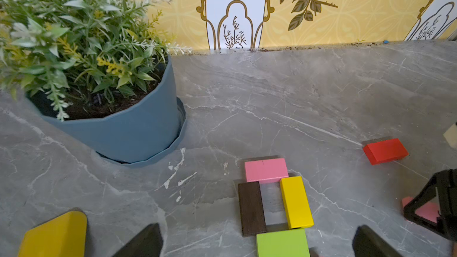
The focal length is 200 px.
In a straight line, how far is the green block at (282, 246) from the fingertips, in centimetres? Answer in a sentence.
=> Measured at the fingertips, my distance to the green block at (282, 246) is 16.3 centimetres.
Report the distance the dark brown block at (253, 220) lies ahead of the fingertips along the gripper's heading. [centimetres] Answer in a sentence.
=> The along-axis distance from the fingertips to the dark brown block at (253, 220) works out to 10.4 centimetres.
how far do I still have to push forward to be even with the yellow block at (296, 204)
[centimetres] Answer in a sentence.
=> The fingertips would come level with the yellow block at (296, 204) after a forward move of 12.3 centimetres.
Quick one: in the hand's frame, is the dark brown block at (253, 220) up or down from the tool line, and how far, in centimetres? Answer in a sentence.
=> The up/down offset of the dark brown block at (253, 220) from the tool axis, in the gripper's frame, is 12.3 centimetres down.
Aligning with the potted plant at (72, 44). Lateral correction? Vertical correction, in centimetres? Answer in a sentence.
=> Lining up the fingers on the potted plant at (72, 44) means moving them 14.5 centimetres left and 6.9 centimetres up.
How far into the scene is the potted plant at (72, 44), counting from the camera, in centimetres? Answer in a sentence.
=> From the lens, the potted plant at (72, 44) is about 15.7 centimetres away.
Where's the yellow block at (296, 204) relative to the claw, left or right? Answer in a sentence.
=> In this image, the yellow block at (296, 204) sits on the gripper's right.
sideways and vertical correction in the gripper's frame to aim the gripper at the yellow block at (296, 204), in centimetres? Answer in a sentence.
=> The alignment correction needed for the yellow block at (296, 204) in the gripper's frame is 5.6 centimetres right and 11.7 centimetres down.
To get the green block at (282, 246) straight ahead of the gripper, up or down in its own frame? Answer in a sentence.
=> In the gripper's frame, the vertical direction toward the green block at (282, 246) is down.
